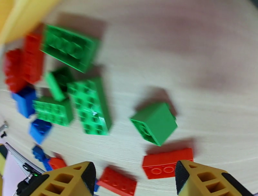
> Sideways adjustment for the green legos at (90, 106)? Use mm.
left 47 millimetres
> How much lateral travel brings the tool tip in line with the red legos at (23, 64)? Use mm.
left 153 millimetres
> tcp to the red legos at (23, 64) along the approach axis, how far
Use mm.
83 millimetres
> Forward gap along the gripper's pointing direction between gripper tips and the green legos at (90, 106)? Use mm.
60 millimetres
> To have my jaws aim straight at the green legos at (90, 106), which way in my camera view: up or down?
up
